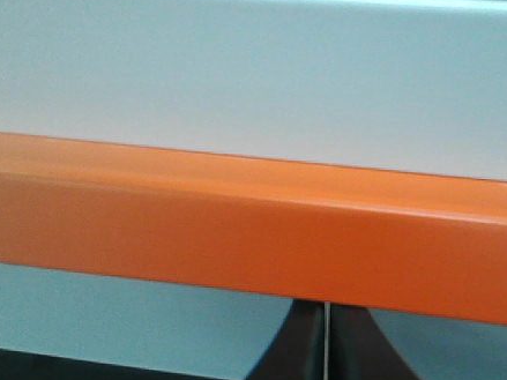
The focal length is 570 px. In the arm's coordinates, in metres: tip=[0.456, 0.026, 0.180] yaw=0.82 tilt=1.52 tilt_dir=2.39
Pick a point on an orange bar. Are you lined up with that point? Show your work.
Orange bar: pixel (325, 245)
Going straight down, the gripper lands at: (326, 333)
Offset right in the image ≈ -0.002 m
Offset up in the image ≈ -0.004 m
Image right, in the arm's axes = (cos(yaw), sin(yaw)) = (cos(0.82), sin(0.82)) = (0.682, 0.731)
Image up, in the arm's axes = (-sin(yaw), cos(yaw)) = (-0.731, 0.682)
Move = offset right × image right + offset up × image up = -0.002 × (0.682, 0.731) + (-0.004) × (-0.731, 0.682) = (0.002, -0.004) m
Target = tip + move = (0.456, 0.026) + (0.002, -0.004) = (0.458, 0.022) m
Distance to move = √(0.002² + (-0.004)²) = 0.004 m
Lined up (within 0.02 m)? 0.004 < 0.02, so yes
